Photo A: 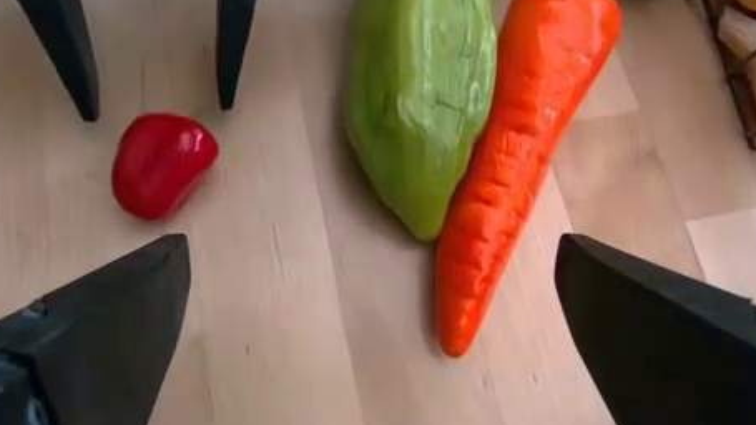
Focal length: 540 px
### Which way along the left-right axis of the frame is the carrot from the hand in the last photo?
Right

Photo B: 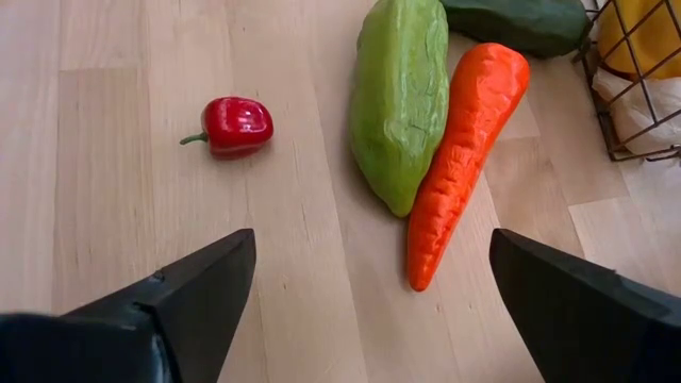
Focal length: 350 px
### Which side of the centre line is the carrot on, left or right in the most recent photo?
Right

